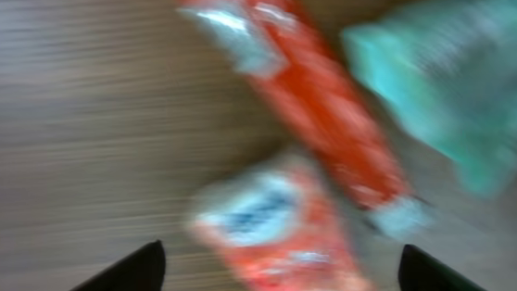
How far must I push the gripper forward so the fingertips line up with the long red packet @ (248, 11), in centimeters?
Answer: ~5.6 cm
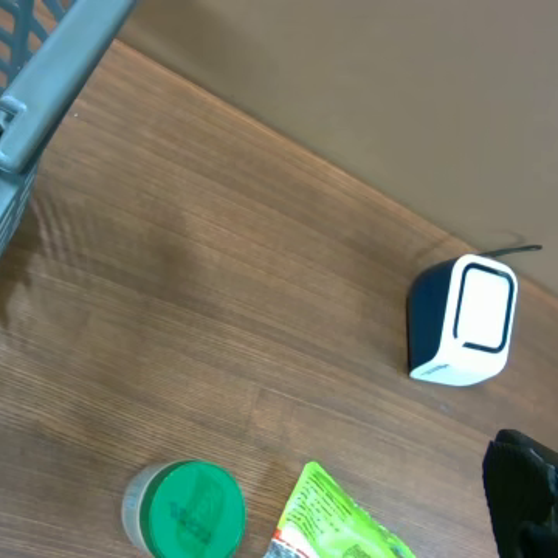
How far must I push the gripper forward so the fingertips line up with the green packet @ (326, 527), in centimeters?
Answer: ~21.2 cm
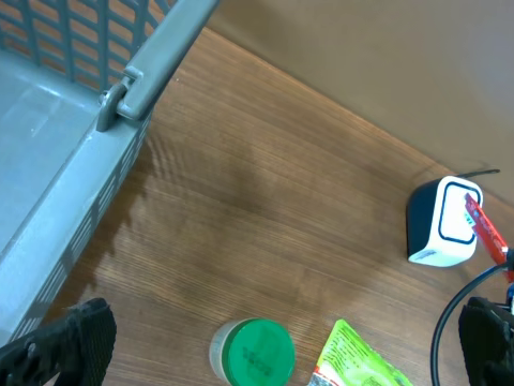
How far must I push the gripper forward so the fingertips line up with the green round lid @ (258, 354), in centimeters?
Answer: ~15.1 cm
